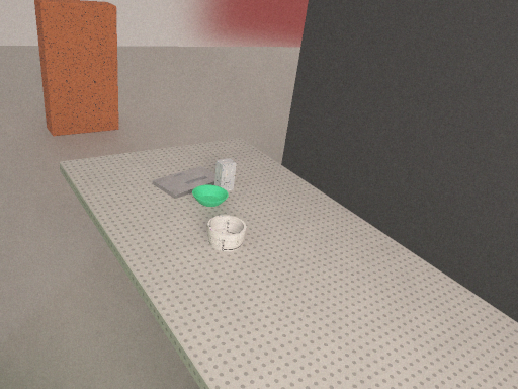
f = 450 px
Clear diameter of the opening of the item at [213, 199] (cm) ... 7.9
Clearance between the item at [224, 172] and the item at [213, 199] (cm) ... 1.0
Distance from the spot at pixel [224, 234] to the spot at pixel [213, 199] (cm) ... 21.7
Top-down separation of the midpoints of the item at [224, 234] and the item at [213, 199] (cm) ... 17.2
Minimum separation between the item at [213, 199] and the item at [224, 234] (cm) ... 9.1
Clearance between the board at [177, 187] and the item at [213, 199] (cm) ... 1.7
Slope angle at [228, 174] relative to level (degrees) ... 90
